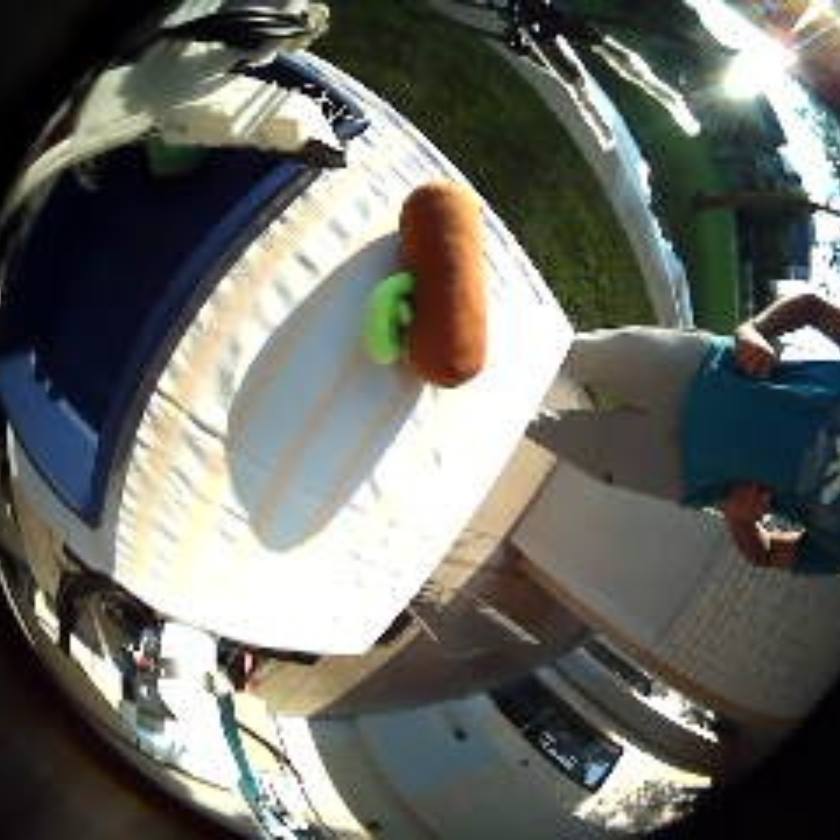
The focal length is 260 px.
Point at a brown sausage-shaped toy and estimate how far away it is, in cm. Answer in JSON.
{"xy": [442, 215], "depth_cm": 20.2}
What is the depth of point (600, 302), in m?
1.686
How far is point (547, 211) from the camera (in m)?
1.321
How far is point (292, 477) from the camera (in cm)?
25.2
